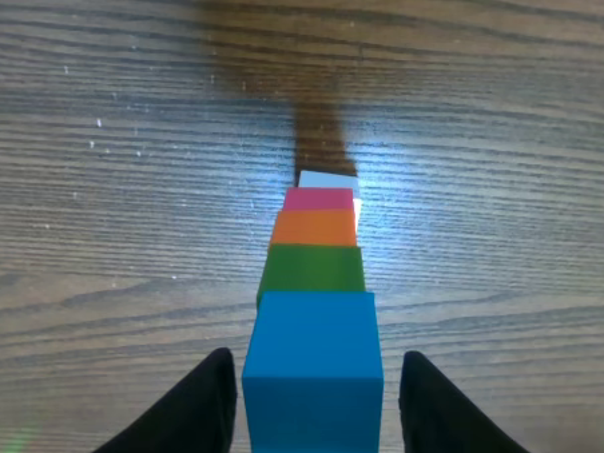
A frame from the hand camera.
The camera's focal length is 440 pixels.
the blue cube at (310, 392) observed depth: 3 inches.
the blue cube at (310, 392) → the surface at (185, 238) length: 6 inches.
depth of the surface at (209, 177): 8 inches.
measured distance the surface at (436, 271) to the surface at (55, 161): 7 inches.
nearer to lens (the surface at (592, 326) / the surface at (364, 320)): The surface at (364, 320).
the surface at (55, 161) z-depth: 8 inches.
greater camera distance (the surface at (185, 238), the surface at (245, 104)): The surface at (185, 238).
